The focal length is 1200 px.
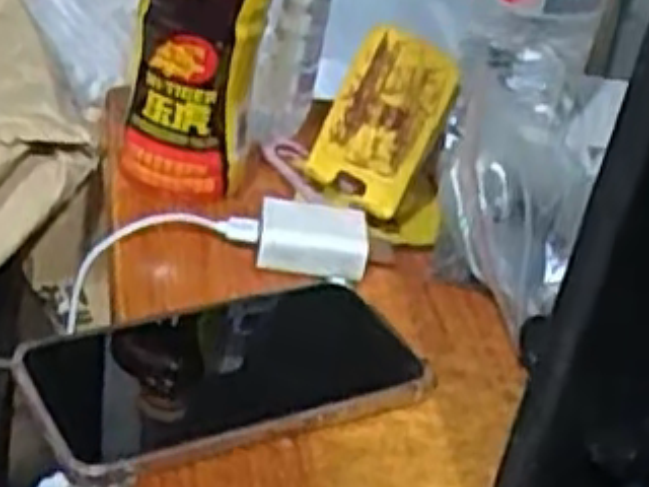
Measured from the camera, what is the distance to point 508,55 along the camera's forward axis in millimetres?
705

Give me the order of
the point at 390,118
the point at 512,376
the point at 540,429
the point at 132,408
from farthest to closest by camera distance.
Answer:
the point at 132,408 → the point at 390,118 → the point at 512,376 → the point at 540,429

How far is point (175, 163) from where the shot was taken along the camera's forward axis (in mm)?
614

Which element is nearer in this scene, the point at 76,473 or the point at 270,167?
the point at 76,473

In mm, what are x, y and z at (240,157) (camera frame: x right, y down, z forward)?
(-44, -46, 631)

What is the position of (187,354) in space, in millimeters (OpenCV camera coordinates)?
(-78, 63, 677)

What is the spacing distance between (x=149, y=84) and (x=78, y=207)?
0.22 metres

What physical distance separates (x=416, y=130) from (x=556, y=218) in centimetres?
8.1

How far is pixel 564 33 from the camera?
669 millimetres

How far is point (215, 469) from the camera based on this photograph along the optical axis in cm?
47.2

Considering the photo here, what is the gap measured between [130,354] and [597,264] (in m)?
0.37

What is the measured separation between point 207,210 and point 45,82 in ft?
0.70

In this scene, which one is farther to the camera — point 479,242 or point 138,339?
point 138,339

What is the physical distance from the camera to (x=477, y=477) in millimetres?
497

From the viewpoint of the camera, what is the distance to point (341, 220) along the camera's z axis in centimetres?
60.5

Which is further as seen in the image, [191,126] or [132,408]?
[132,408]

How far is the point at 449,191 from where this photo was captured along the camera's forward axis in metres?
0.60

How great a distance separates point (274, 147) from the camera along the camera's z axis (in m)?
0.68

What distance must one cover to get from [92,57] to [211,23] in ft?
1.45

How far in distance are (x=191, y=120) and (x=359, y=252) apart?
0.11m

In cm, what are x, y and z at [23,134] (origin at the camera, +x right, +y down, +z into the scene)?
(-18.9, -6.8, 73.5)

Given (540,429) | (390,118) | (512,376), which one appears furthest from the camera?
(390,118)

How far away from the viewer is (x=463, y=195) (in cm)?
59.9
